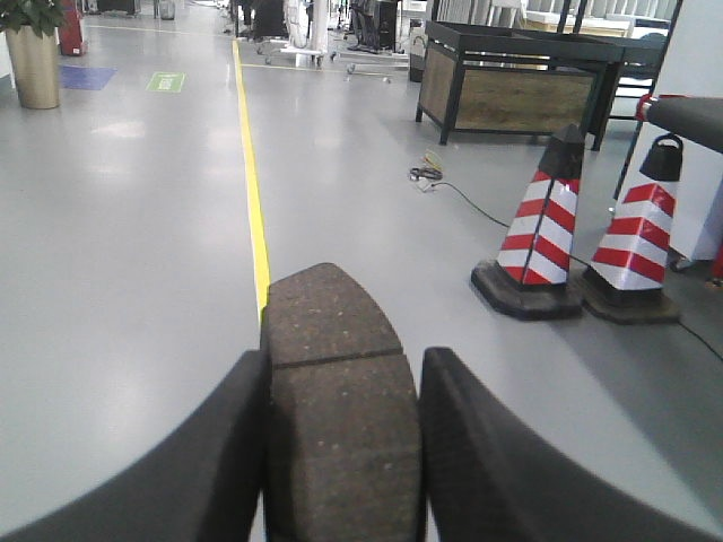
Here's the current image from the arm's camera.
Please tell me the depth of the point at <621, 334> as seen from the camera. Tell me briefly.
=> 2.03 m from the camera.
Please tell me the depth of the point at <290, 483> as seen from the camera. Tell me briefly.
=> 0.11 m from the camera.
Please tell me the depth of the point at <62, 483> as seen from the camera. Tell me briefly.
=> 1.25 m from the camera.
Please tell me the depth of the point at <433, 84> as seen from the camera. Tell me briefly.
=> 4.21 m from the camera.
Please tell me the depth of the point at <445, 428> as seen from the camera. Tell me briefly.
=> 0.10 m from the camera.
Please tell me the depth of the point at <423, 189> as seen from the camera. Tell me briefly.
=> 3.17 m from the camera.
